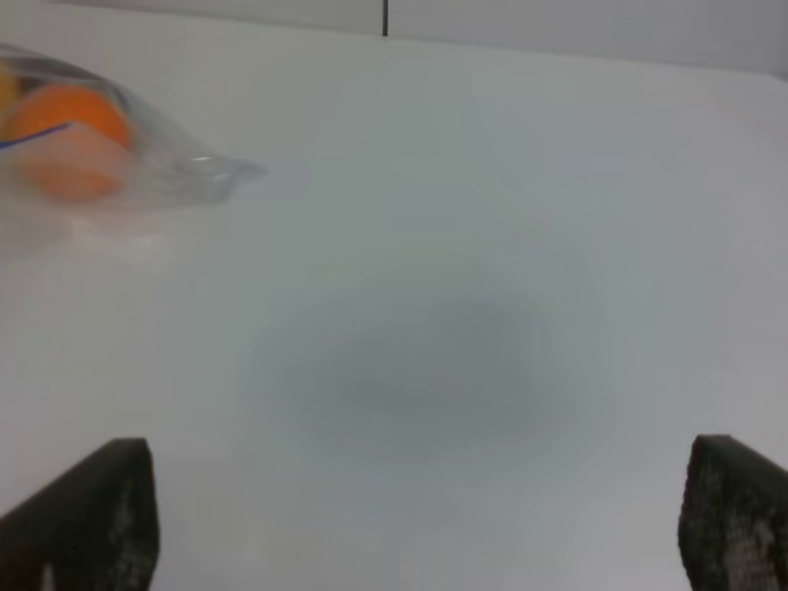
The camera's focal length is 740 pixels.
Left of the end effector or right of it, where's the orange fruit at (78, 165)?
Left
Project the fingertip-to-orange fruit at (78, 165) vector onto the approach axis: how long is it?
35.6 cm
